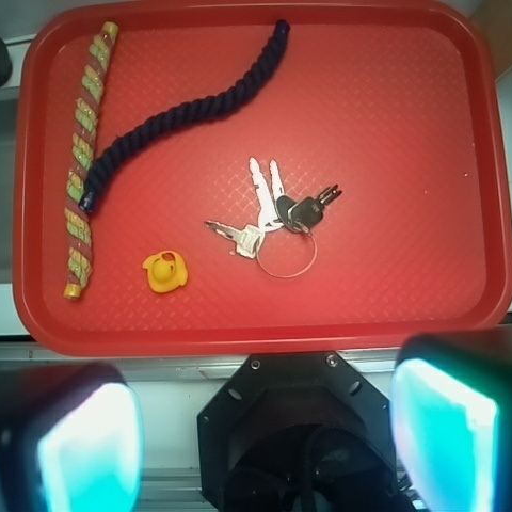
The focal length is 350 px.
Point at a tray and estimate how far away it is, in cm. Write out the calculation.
Location: (414, 160)
Endpoints: (16, 181), (505, 171)
Apparent span = √((505 - 16)² + (181 - 171)²) = 489 px
True span ≈ 40.5 cm
Distance = focal length × true span / apparent span = 350 × 40.5 / 489 = 29.0 cm
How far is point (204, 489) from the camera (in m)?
0.26
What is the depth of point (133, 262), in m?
0.28
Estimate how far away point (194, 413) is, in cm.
28.0
